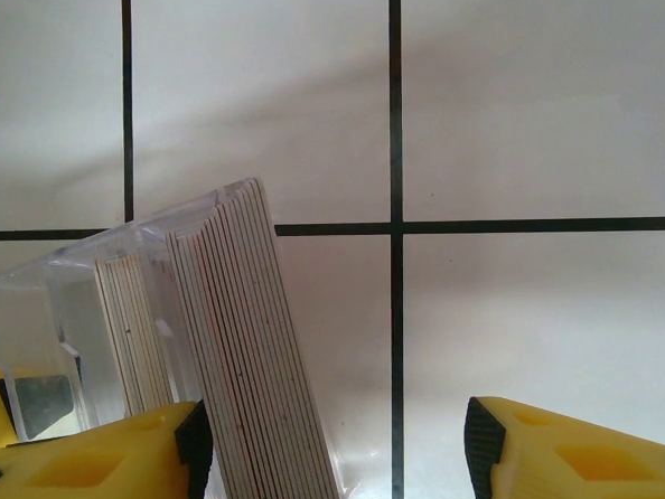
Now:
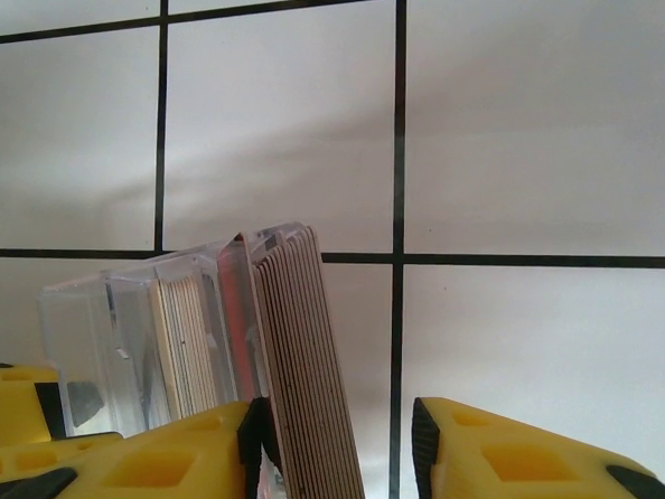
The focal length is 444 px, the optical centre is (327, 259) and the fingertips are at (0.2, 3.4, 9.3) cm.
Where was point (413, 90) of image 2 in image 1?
[410, 53]
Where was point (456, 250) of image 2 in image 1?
[465, 216]
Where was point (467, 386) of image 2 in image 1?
[484, 368]
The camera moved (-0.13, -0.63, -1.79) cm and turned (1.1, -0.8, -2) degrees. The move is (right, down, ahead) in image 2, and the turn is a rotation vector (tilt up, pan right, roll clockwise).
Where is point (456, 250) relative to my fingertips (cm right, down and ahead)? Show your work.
In image 1: (465, 216)
Lens distortion: small
With the camera's turn undone = (465, 216) rotated by (-1.1, 0.8, 2) degrees = (473, 229)
Shift in y = 229 - 250 = -21 px
Pixels from centre = 229 - 259 = -30 px
Depth = (focal length * move down - pixels from centre * move ahead) / shift = (444 * (-0.63) - (-30) * (-1.79)) / (-21) = (-279.72 - 53.7) / (-21) = -333.42 / (-21) = 15.9 cm
Right of the camera = (x - centre x) * depth / focal length = (456 - 327) * 15.9 / 444 = 4.6 cm
Down from the camera = (y - centre y) * depth / focal length = (250 - 259) * 15.9 / 444 = -0.3 cm
Offset = (right, down, depth) - fingertips = (4.6, -0.3, 15.9) - (0.2, 3.4, 9.3) = (4.4, -3.7, 6.6) cm
Would the fingertips close on that exact spot? no
